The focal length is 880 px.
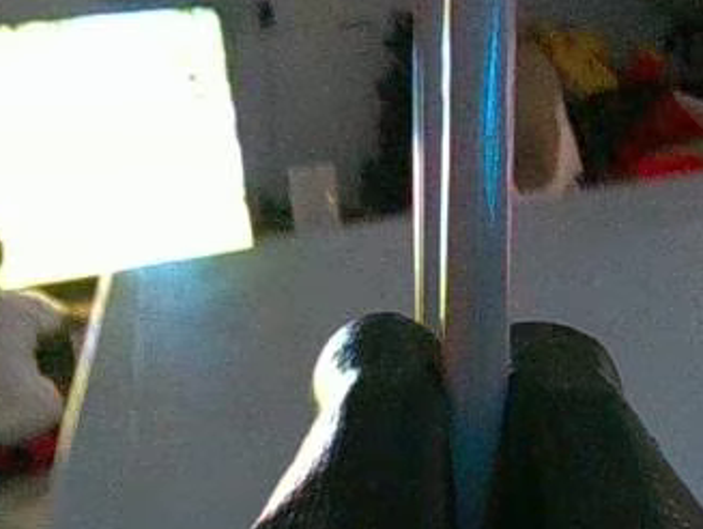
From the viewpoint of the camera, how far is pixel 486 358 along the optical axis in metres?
0.077

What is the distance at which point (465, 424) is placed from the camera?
7.5 cm

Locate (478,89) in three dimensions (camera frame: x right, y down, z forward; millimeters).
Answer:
(11, -15, 78)

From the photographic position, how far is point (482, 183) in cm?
7.8

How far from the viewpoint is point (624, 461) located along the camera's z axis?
0.066m

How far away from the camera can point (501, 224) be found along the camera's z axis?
0.079m

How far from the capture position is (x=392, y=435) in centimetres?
7.0

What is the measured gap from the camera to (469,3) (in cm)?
7.8

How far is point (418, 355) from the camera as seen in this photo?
79 millimetres

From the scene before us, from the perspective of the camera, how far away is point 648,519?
0.203 ft
